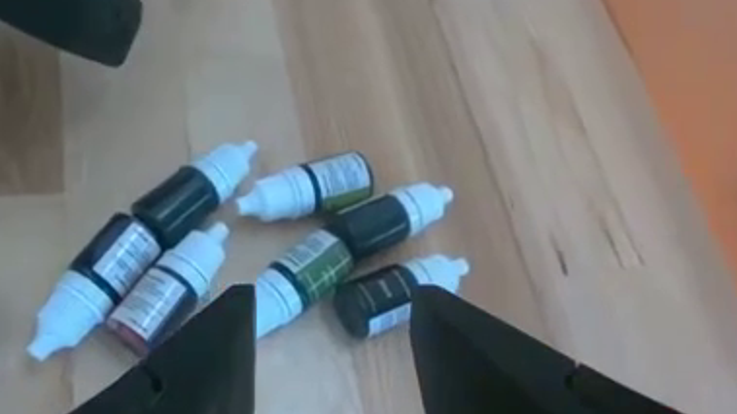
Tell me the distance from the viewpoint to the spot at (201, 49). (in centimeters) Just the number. 24.3
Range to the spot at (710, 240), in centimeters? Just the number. 29.0
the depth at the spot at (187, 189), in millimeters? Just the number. 197
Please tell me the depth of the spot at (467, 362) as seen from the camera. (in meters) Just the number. 0.084
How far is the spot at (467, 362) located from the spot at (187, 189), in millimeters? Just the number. 136
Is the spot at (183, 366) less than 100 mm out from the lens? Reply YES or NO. YES
